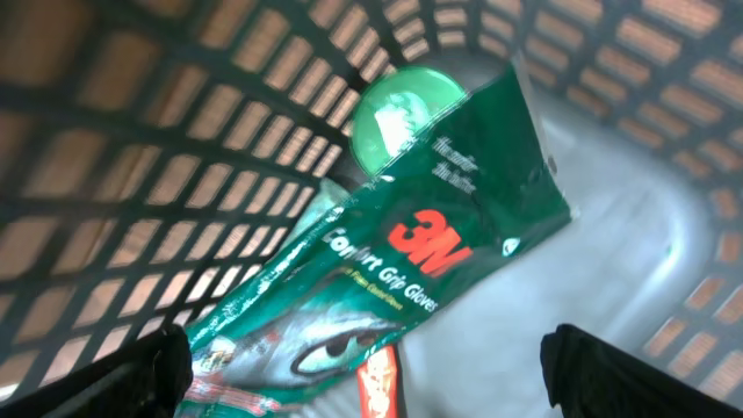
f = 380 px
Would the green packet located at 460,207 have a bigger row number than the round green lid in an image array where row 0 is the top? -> yes
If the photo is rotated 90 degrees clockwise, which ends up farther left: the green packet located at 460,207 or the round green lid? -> the green packet
